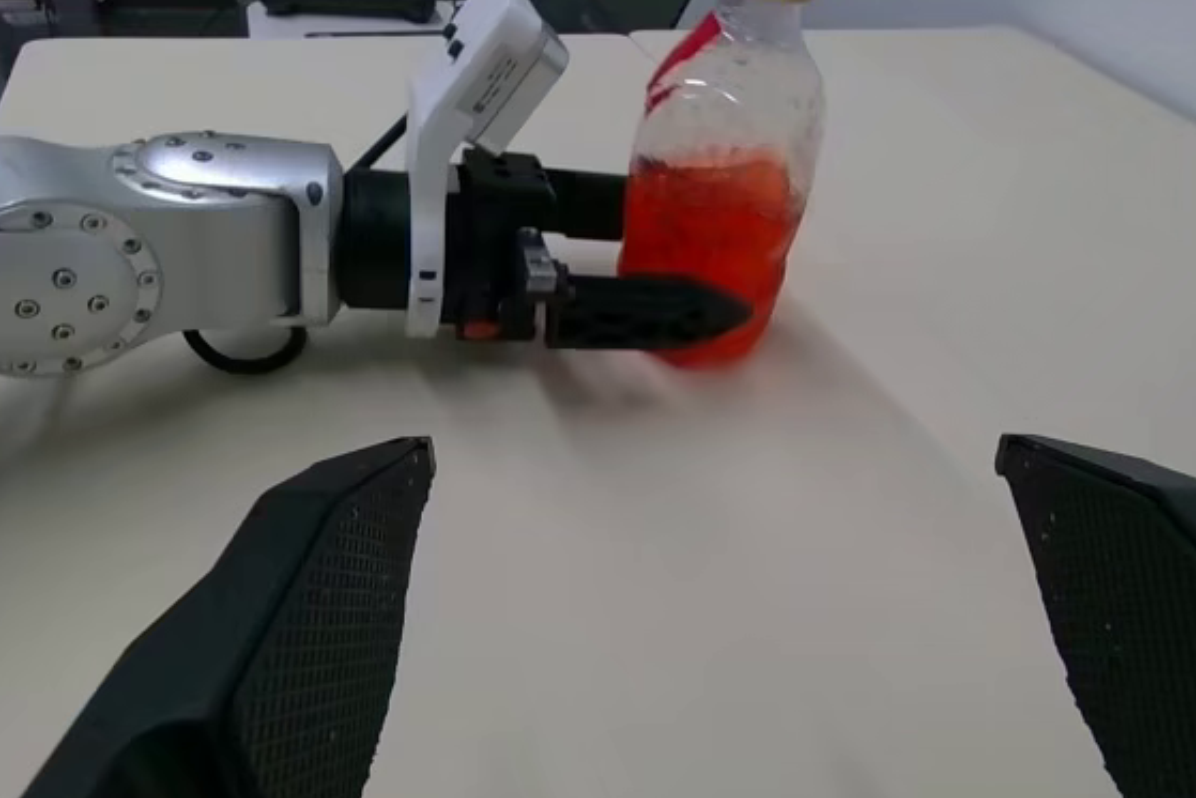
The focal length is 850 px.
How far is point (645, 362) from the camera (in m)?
0.36
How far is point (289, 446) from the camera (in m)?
0.30
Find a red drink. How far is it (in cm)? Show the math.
Pixel: (707, 223)
Edge pixels: (639, 128), (814, 168)
Apparent size = sqrt((814 - 639)^2 + (168 - 128)^2) = 180 px
Real size ≈ 6.7 cm
Distance = focal length * real size / apparent size = 850 * 6.7 / 180 = 31.6 cm
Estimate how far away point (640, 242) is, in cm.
33.6
